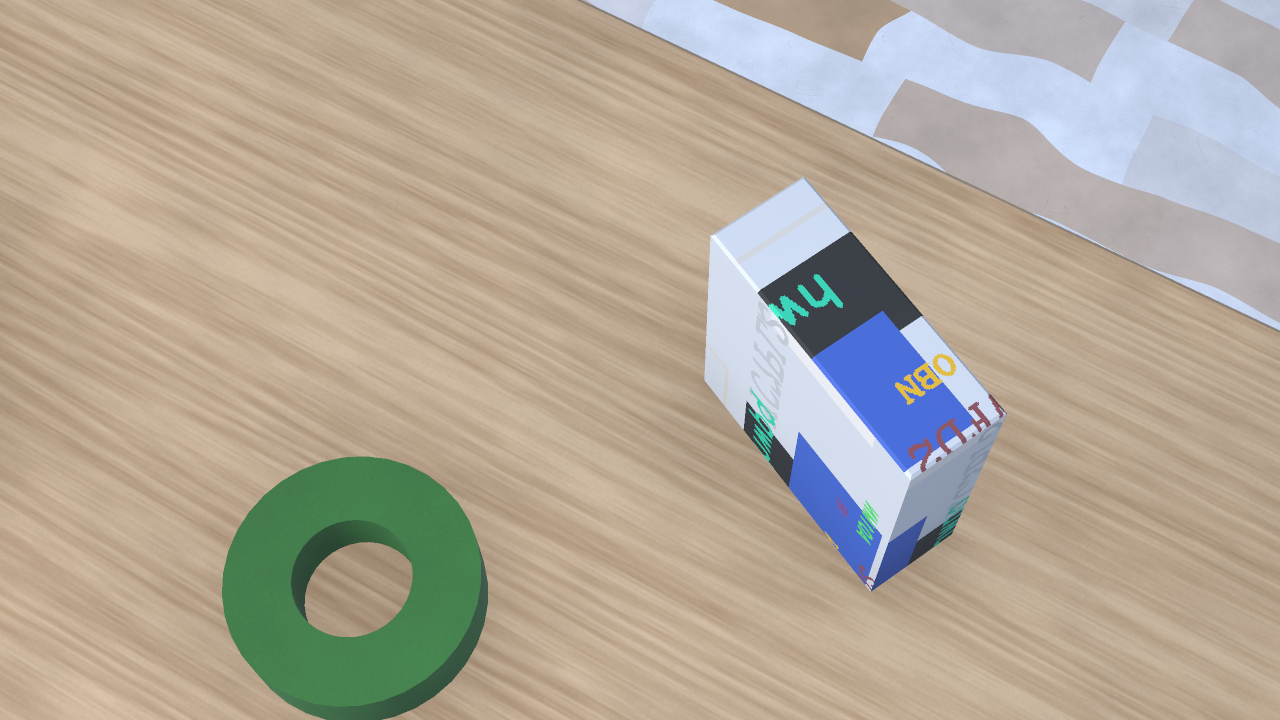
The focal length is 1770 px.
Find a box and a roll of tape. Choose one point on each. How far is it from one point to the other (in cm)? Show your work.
Box: pixel (843, 383), depth: about 40.9 cm
Roll of tape: pixel (328, 525), depth: about 47.2 cm
Offset across the image: about 13.6 cm
Depth offset = 47.2 - 40.9 = 6.3 cm
Straight-line distance = sqrt(offset across the image^2 + depth offset^2) = sqrt(13.6^2 + 6.3^2) = 15.0 cm
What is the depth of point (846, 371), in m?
0.411
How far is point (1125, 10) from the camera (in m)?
1.278
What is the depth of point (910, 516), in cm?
43.2
